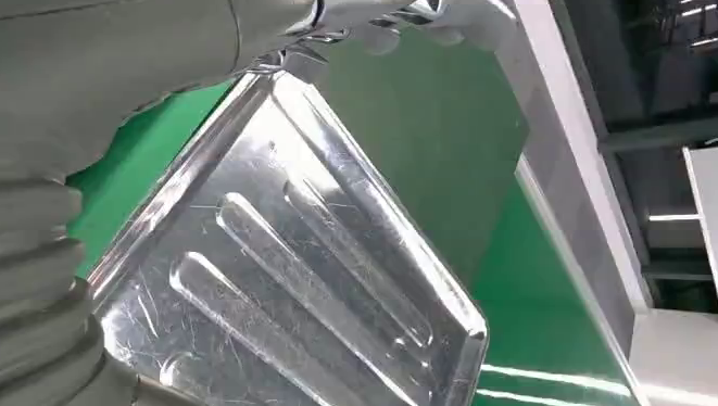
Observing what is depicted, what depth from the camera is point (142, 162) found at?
19.3 centimetres

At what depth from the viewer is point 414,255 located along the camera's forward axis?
36.7 centimetres

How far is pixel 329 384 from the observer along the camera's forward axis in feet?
1.00

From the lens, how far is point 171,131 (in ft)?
0.67

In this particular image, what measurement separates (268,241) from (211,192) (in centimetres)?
4.9

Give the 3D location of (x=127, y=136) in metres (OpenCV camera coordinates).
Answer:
(-0.101, -0.029, 0.196)

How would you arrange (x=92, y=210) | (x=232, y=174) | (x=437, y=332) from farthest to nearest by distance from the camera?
(x=437, y=332), (x=232, y=174), (x=92, y=210)

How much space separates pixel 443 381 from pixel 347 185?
184 millimetres

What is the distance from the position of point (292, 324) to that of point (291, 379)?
0.108 ft

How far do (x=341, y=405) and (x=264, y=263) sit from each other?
0.12 metres

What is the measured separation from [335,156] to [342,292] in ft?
0.31

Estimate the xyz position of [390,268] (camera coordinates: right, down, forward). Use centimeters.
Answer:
(2.3, 4.9, 35.3)

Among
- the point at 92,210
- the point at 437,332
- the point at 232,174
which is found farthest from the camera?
the point at 437,332

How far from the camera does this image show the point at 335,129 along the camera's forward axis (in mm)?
305

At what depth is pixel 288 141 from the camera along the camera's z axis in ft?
0.96

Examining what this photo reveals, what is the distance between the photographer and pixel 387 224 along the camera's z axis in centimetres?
34.9

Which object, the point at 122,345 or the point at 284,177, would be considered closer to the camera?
the point at 122,345

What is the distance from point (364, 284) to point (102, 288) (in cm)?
18.1

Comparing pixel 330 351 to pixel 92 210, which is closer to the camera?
pixel 92 210

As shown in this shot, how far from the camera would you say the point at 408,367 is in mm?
360

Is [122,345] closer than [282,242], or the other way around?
[122,345]

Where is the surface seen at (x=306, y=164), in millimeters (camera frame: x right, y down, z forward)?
(-35, -25, 306)

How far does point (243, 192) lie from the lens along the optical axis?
266 mm
